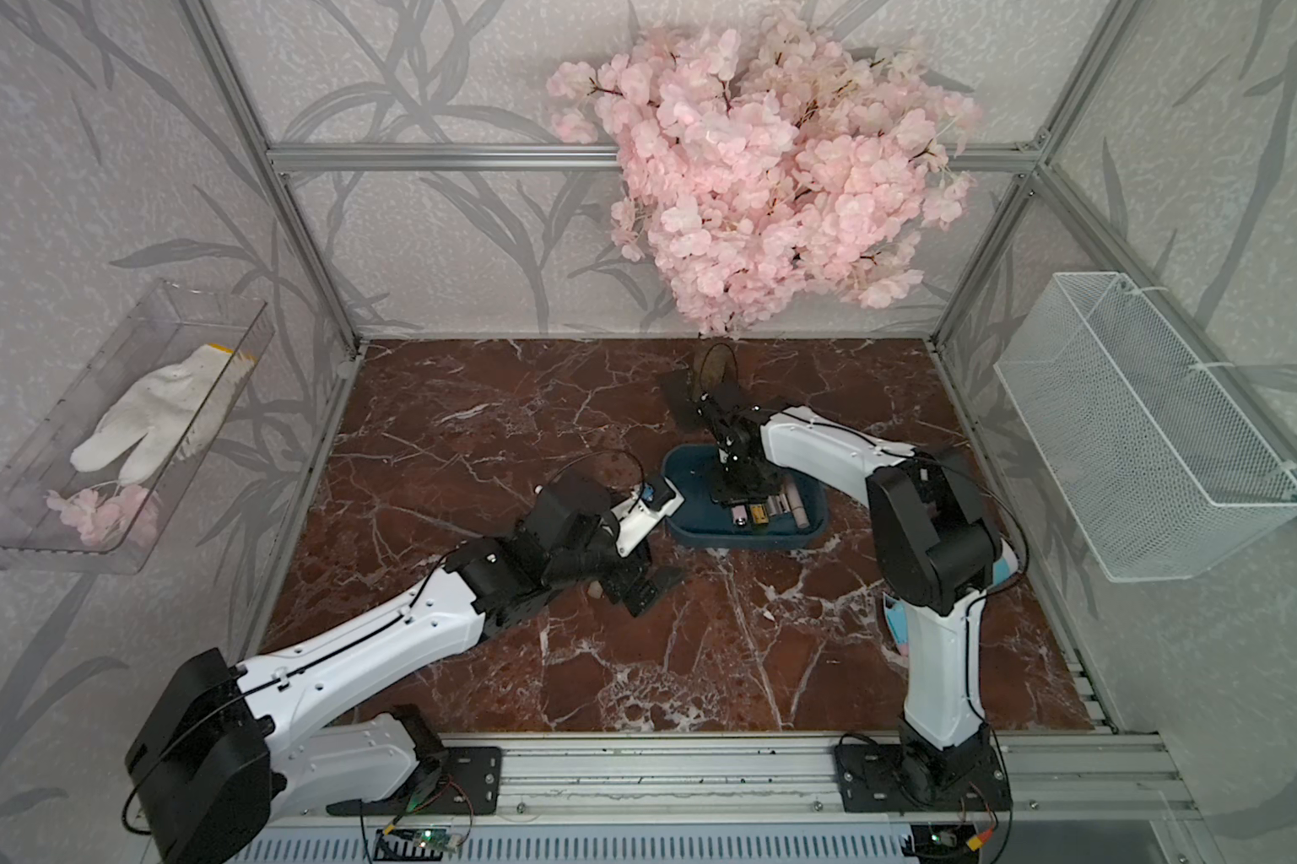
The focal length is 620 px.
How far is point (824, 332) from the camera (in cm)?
127.5
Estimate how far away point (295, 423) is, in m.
1.087
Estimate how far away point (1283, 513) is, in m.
0.589
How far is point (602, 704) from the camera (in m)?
0.811
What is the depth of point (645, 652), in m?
0.852
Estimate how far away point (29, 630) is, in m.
0.609
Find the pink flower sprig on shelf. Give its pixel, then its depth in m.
(132, 519), 0.569 m
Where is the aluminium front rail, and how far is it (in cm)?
(1086, 778), 76.8 cm
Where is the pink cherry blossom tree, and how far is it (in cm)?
(776, 161), 61.8 cm
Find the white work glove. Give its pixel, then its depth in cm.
(163, 419), 68.3 cm
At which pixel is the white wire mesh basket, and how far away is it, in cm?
(1174, 488), 61.6 cm
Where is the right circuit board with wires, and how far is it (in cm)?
(948, 855), 72.1 cm
